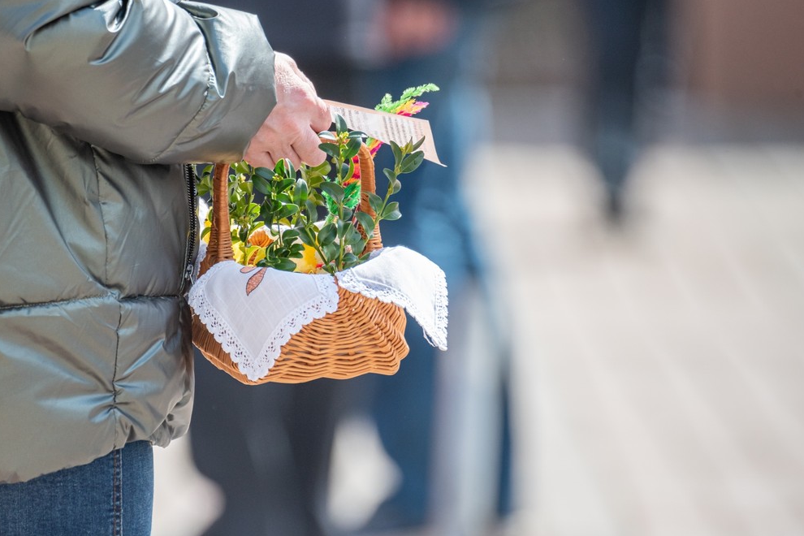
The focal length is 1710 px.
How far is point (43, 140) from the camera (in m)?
1.401
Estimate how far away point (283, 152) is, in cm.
149.4
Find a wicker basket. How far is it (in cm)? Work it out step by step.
Location: (326, 335)
Edges: (209, 239), (393, 372)
Size in pixels = √((393 - 209)² + (372 - 239)²) = 227 px
Physical size ≈ 19.6 cm
Depth = focal length × physical size / size in pixels = 1710 × 19.6 / 227 = 147.6 cm
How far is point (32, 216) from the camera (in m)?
1.373
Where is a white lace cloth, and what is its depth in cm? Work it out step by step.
Location: (308, 299)
Edges: (197, 316), (445, 284)
Size in pixels = √((445 - 197)² + (316 - 284)²) = 250 px
Physical size ≈ 21.4 cm
Depth = focal length × physical size / size in pixels = 1710 × 21.4 / 250 = 146.4 cm
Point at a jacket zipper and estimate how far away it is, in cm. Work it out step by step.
Location: (192, 230)
Edges: (183, 293), (192, 164)
Size in pixels = √((192 - 183)² + (293 - 164)²) = 129 px
Physical size ≈ 11.5 cm
Depth = focal length × physical size / size in pixels = 1710 × 11.5 / 129 = 152.4 cm
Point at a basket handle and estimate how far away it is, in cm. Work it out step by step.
Location: (224, 224)
Edges: (212, 224), (374, 191)
Size in pixels = √((374 - 212)² + (224 - 191)²) = 165 px
Physical size ≈ 14.8 cm
Depth = focal length × physical size / size in pixels = 1710 × 14.8 / 165 = 153.4 cm
